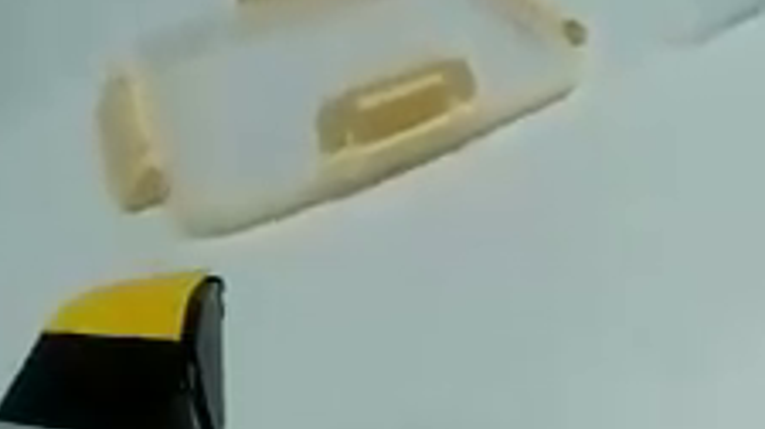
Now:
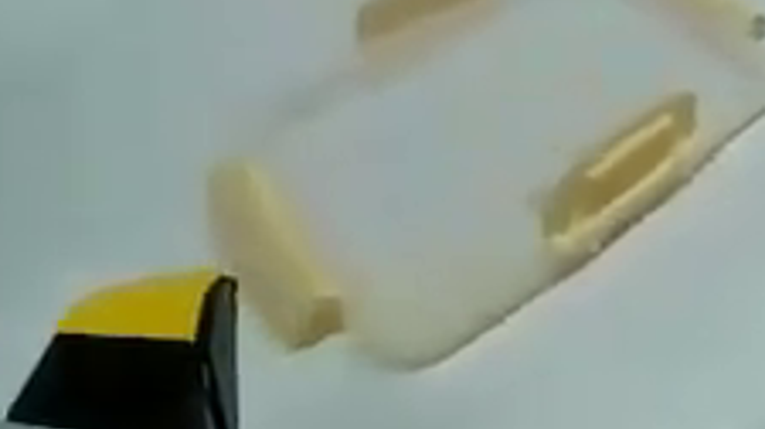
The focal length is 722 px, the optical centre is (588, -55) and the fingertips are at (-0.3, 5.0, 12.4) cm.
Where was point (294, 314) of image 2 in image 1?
[132, 182]
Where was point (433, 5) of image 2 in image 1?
out of view
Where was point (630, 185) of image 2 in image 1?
[407, 126]
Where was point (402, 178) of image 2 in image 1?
[244, 105]
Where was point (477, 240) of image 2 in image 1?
[286, 155]
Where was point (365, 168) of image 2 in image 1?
[219, 95]
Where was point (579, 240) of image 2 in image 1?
[357, 161]
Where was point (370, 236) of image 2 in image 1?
[206, 142]
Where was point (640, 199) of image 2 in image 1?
[415, 139]
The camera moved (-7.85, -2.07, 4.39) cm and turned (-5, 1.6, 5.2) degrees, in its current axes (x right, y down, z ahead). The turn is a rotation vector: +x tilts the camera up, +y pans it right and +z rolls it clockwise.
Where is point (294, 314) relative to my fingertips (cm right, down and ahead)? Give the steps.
Same point in image 1: (132, 182)
Lens distortion: too large to triangulate
Estimated depth ≈ 16.3 cm
Right of the camera ≈ -7.9 cm
Down from the camera ≈ 9.9 cm
Offset = (right, down, depth) - fingertips = (-7.9, 9.9, 16.3) - (-0.3, 5.0, 12.4) = (-7.6, 4.9, 3.9) cm
Between the fingers? no
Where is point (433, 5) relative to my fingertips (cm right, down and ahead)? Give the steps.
Same point in image 1: out of view, so can't triangulate
Estimated depth ≈ 25.2 cm
Right of the camera = (x - centre x) × depth / focal length = (433 - 588) × 25.2 / 722 = -5.4 cm
Down from the camera = (y - centre y) × depth / focal length = (5 - (-55)) × 25.2 / 722 = 2.1 cm
Offset = (right, down, depth) - fingertips = (-5.4, 2.1, 25.2) - (-0.3, 5.0, 12.4) = (-5.1, -2.9, 12.8) cm
Between the fingers? no
